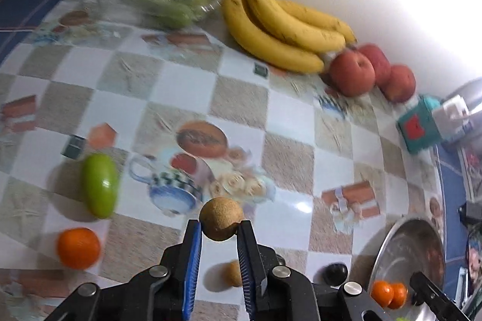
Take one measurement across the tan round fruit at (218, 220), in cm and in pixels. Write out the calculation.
True size ≈ 2.5 cm
Endpoints: (209, 238), (231, 198)
Size in the image = √((231 − 209)² + (238 − 198)²) = 46 px
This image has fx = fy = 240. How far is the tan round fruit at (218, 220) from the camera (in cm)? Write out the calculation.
Depth = focal length × true size ÷ size in the image = 240 × 2.5 ÷ 46 = 13.0 cm
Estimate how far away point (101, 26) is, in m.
0.266
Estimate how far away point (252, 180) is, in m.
0.233
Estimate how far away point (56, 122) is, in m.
0.208
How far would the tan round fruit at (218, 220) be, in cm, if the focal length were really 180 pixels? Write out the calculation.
Depth = focal length × true size ÷ size in the image = 180 × 2.5 ÷ 46 = 9.8 cm
